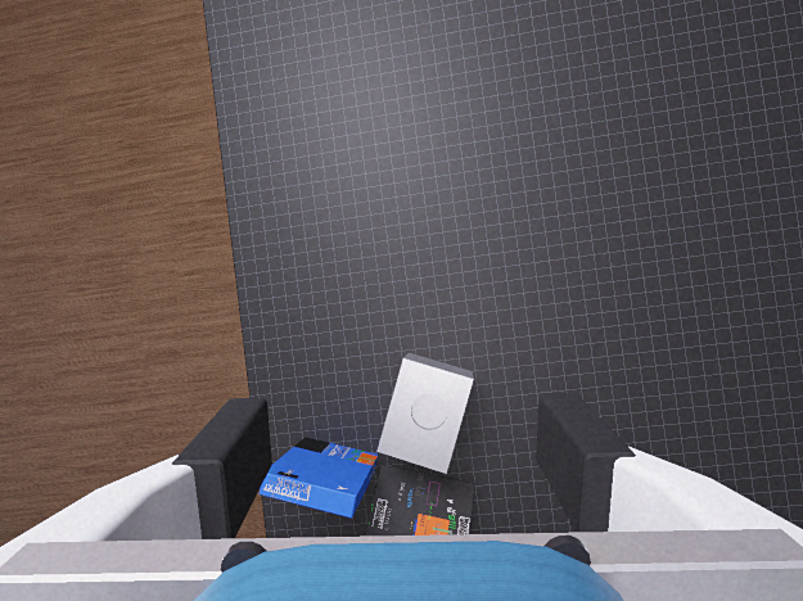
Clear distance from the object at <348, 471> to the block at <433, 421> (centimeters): 2
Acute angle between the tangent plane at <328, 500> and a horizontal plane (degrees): 0
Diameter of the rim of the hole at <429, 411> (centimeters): 3
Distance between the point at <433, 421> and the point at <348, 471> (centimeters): 8
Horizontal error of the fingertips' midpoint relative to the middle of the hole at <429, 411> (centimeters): 5
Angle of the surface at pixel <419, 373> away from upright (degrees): 90
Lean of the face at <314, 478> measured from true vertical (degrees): 1
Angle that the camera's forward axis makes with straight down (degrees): 7
